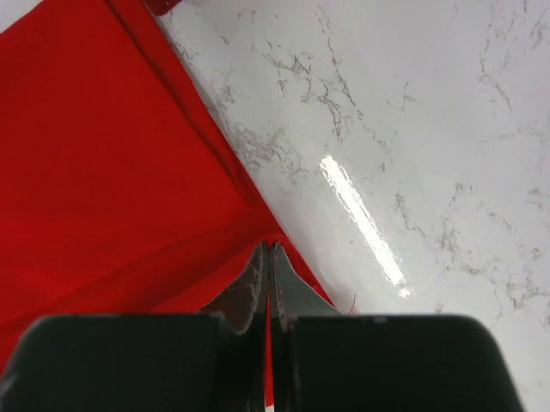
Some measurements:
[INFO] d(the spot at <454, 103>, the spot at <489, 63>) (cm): 2
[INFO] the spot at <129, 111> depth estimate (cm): 16
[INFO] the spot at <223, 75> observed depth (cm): 16
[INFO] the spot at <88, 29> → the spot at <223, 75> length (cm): 6
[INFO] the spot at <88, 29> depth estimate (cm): 15
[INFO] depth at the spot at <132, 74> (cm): 16
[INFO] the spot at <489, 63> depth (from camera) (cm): 16
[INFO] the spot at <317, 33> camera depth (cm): 16
